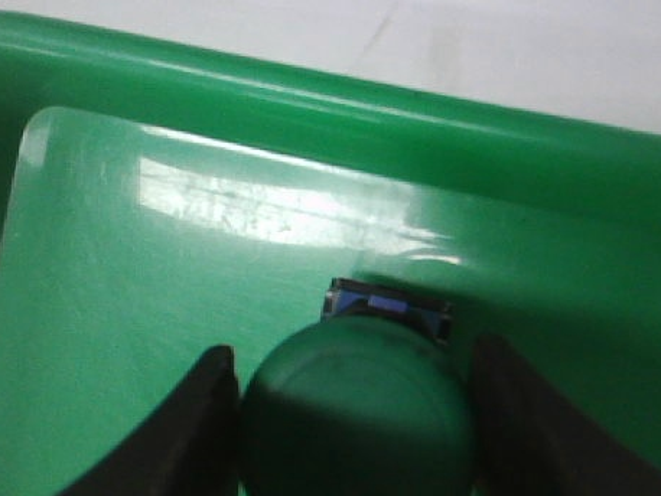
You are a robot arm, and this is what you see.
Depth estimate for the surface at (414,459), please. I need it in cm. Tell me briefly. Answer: The surface at (414,459) is at a depth of 10.7 cm.
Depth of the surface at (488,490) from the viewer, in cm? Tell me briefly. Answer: The surface at (488,490) appears at a camera distance of 10.6 cm.
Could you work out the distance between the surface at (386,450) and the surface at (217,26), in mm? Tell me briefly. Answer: The distance from the surface at (386,450) to the surface at (217,26) is 133 mm.
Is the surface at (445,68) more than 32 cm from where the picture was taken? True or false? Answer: false
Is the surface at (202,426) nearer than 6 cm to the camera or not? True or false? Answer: false
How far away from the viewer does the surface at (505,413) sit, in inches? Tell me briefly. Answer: From the lens, the surface at (505,413) is about 3.7 in away.
